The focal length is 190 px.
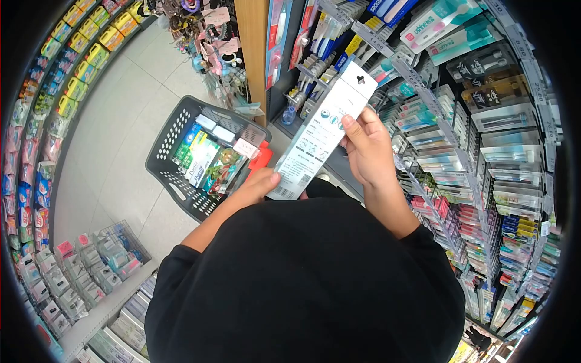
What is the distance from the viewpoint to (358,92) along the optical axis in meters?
0.197

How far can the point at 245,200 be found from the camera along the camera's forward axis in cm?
26.1

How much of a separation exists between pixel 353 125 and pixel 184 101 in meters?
0.751

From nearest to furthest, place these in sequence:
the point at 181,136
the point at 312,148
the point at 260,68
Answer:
the point at 312,148
the point at 260,68
the point at 181,136

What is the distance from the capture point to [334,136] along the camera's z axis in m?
0.230

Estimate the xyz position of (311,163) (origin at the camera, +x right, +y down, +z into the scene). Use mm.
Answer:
(36, -32, 250)

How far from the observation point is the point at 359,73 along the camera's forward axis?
186 mm

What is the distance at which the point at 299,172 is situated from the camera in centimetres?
25.6

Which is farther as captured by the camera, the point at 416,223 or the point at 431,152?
the point at 431,152

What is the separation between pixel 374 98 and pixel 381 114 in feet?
0.406

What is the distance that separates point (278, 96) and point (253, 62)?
419 mm

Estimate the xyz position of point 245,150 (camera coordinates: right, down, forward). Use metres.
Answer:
(-0.192, -0.178, 0.872)

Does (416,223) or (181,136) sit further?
(181,136)

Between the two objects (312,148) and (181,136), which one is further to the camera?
(181,136)

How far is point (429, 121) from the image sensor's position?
388 mm

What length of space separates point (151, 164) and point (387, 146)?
34.20 inches

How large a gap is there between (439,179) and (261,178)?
685 millimetres

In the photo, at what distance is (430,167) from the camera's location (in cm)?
52.4

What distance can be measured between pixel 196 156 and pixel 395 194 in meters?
0.878

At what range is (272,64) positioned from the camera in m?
0.436

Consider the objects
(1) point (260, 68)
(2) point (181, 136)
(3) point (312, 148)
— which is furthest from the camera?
(2) point (181, 136)

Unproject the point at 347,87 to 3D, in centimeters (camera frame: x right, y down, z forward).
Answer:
(7.7, -12.2, 19.5)

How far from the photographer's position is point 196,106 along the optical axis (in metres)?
0.744
